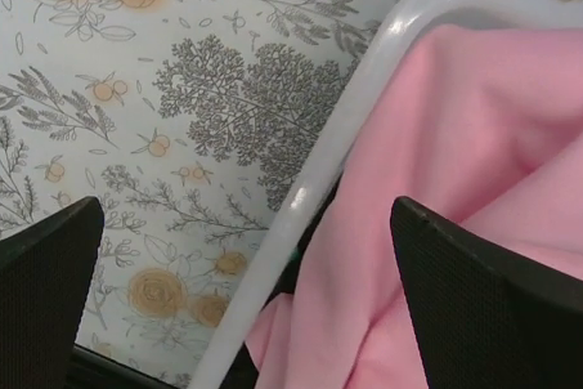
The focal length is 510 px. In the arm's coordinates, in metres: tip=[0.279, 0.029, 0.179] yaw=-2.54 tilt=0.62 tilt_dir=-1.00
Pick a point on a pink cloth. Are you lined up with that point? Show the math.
Pink cloth: pixel (523, 135)
Going straight down, the gripper lands at: (243, 106)
Offset right in the image ≈ 0.101 m
Offset up in the image ≈ 0.012 m, after correcting for the viewing angle (in raw pixels, the point is below the landing spot)
Image right, in the arm's axes = (cos(yaw), sin(yaw)) = (cos(-2.54), sin(-2.54)) = (-0.824, -0.566)
Image up, in the arm's axes = (-sin(yaw), cos(yaw)) = (0.566, -0.824)
Move = offset right * image right + offset up * image up = 0.101 * (-0.824, -0.566) + 0.012 * (0.566, -0.824) = (-0.076, -0.067) m
New position = tip + move = (0.279, 0.029) + (-0.076, -0.067) = (0.203, -0.038) m
Length of the move = sqrt((-0.076)^2 + (-0.067)^2) = 0.101 m
Lined up (within 0.02 m)? 0.101 >= 0.02, so no
